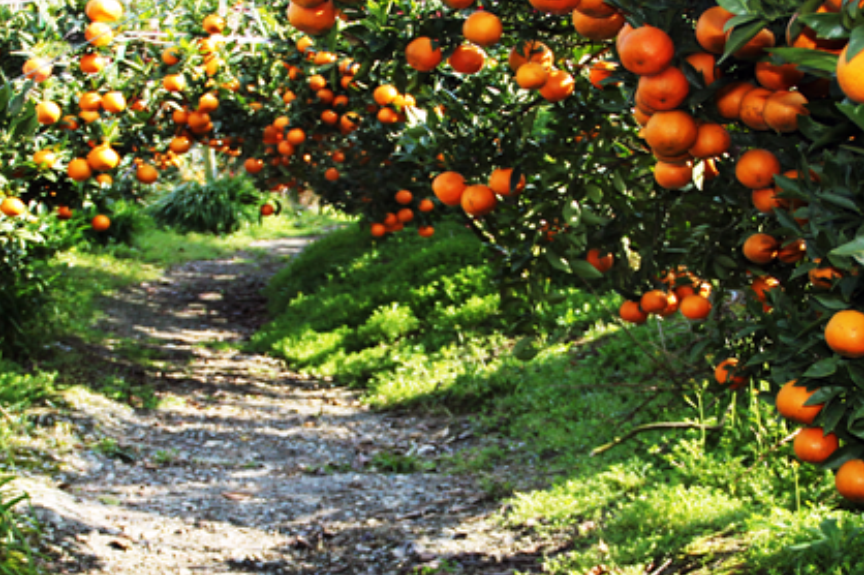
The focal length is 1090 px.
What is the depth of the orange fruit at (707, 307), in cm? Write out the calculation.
Edges: (678, 307), (744, 307)
True size ≈ 20.5 cm
Size in pixels = 744 - 678 = 66 px
Depth = focal length · true size / size in pixels = 1090 · 20.5 / 66 = 338.6 cm
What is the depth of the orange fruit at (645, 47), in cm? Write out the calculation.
Edges: (617, 50), (673, 50)
True size ≈ 11.5 cm
Size in pixels = 673 - 617 = 56 px
Depth = focal length · true size / size in pixels = 1090 · 11.5 / 56 = 223.8 cm
